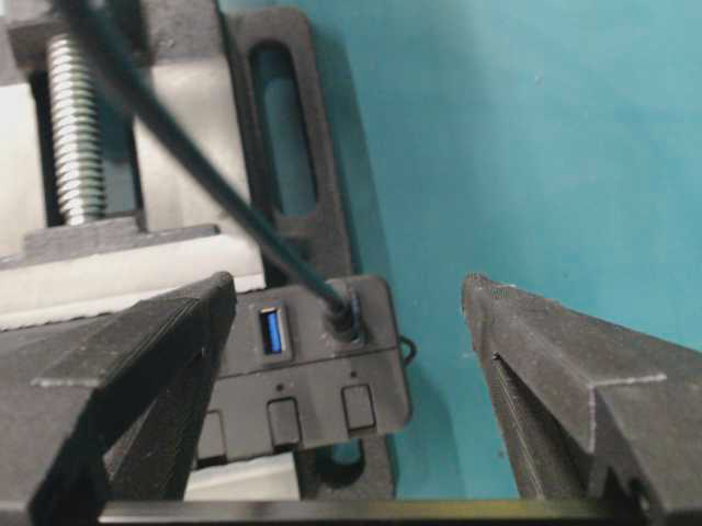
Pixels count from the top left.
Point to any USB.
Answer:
(343,311)
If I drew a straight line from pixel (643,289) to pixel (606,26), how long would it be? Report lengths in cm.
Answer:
10.8cm
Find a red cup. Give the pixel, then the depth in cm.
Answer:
This photo doesn't show any red cup.
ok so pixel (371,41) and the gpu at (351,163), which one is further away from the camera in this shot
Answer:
I don't see the gpu anywhere in the frame.
